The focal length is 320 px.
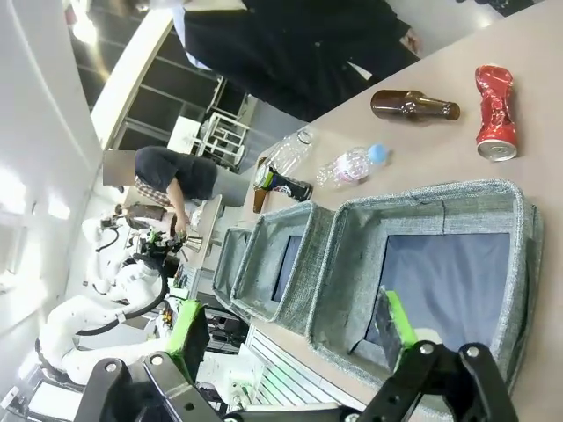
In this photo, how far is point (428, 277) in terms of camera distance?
373 mm

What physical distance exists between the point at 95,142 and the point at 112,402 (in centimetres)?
595.4

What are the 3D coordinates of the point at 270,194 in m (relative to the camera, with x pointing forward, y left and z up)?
(1.007, 0.036, 0.071)

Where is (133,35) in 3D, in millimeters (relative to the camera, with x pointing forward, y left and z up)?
(5249, 3026, 3695)

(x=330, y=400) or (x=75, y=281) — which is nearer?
(x=330, y=400)

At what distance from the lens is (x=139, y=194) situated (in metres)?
5.015

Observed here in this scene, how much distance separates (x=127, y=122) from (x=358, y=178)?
20.221 ft

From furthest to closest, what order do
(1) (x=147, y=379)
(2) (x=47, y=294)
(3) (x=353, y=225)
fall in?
(2) (x=47, y=294), (3) (x=353, y=225), (1) (x=147, y=379)

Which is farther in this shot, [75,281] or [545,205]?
[75,281]

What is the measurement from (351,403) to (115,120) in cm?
631.1

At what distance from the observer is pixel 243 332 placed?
7.718 ft

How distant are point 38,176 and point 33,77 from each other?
1215 mm

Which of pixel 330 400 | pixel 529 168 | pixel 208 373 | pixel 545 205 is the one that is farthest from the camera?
pixel 208 373

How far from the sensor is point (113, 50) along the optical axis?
4832 millimetres

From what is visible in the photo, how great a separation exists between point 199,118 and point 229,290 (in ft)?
18.970

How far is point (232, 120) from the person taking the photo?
575.4 cm

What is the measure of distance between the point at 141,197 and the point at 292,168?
15.596 ft

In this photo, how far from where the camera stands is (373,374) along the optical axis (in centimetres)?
32.8

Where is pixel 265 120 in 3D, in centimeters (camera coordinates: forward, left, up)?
(488.4, 26.5, 153.7)

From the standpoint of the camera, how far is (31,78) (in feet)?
6.559

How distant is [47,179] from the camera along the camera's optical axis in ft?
10.283

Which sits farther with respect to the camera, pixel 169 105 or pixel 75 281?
pixel 169 105

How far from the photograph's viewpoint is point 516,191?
0.730ft
